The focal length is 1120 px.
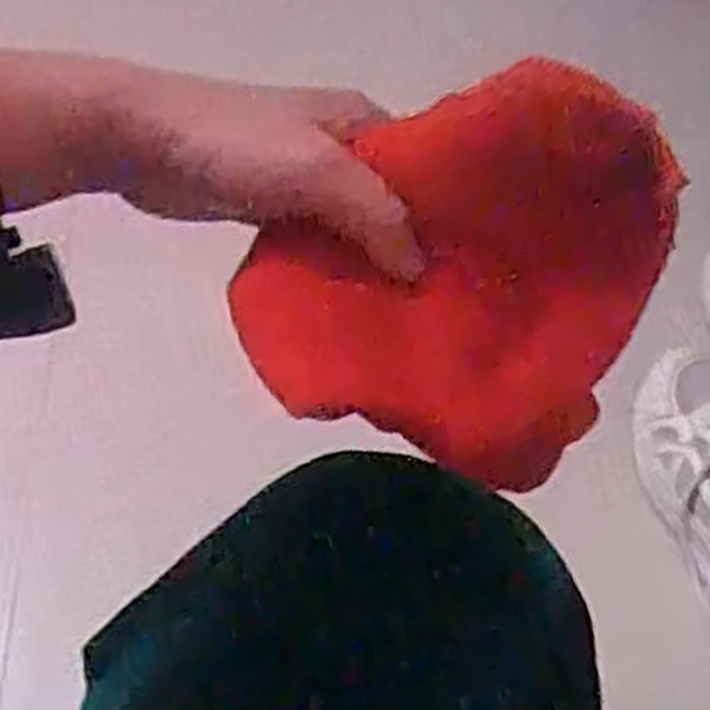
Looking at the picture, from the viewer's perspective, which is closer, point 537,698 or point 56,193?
point 537,698

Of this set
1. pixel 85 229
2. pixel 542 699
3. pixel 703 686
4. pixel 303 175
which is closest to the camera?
pixel 542 699

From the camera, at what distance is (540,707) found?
0.345 meters

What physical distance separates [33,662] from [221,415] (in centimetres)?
24.1

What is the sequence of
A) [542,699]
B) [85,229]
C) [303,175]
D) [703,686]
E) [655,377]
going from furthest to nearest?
[655,377] → [703,686] → [85,229] → [303,175] → [542,699]

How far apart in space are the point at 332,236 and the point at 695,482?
18.68 inches

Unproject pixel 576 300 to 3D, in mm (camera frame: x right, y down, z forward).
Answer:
(82, -20, 410)

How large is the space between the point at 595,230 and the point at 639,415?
0.484 metres

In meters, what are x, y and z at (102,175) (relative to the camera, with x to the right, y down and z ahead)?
(-0.088, -0.062, 0.398)

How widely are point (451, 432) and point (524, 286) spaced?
6.8cm

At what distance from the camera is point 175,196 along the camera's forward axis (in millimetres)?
412

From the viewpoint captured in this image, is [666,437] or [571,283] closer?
[571,283]

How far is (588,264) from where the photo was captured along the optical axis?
0.405 meters

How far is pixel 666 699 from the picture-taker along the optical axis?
724 millimetres

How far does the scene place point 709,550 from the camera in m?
0.772

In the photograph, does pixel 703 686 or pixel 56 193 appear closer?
pixel 56 193

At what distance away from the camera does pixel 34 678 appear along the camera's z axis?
71.1 centimetres

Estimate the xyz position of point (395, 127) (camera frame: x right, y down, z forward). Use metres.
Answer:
(0.014, -0.079, 0.392)

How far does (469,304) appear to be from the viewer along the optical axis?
414mm

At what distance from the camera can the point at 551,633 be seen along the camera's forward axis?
1.129 feet

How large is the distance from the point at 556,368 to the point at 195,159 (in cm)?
15.4

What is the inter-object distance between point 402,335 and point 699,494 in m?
0.434

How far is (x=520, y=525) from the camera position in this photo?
1.125ft
